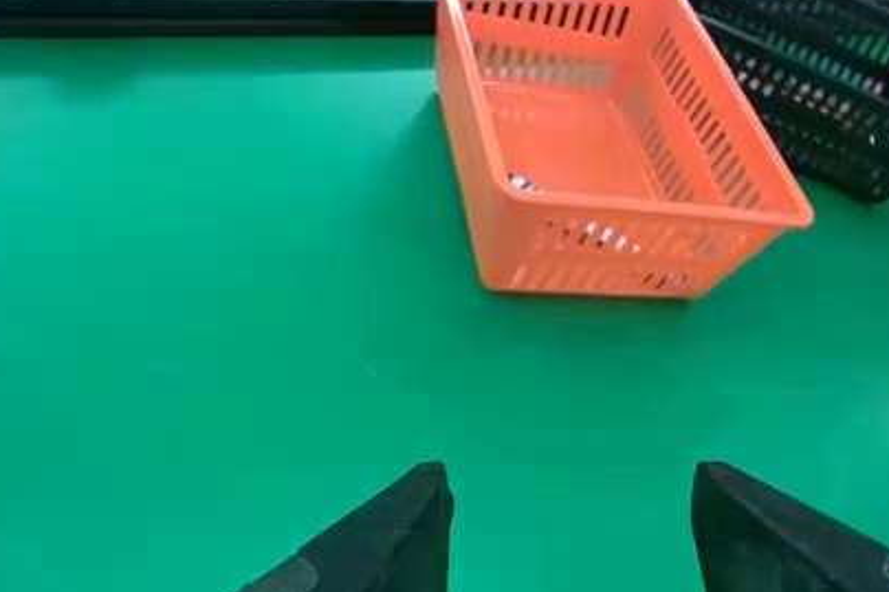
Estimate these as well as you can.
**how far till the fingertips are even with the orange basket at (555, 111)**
255 millimetres along the approach axis.

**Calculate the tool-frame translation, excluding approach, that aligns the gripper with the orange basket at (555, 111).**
Shift 12 millimetres right and 57 millimetres up.

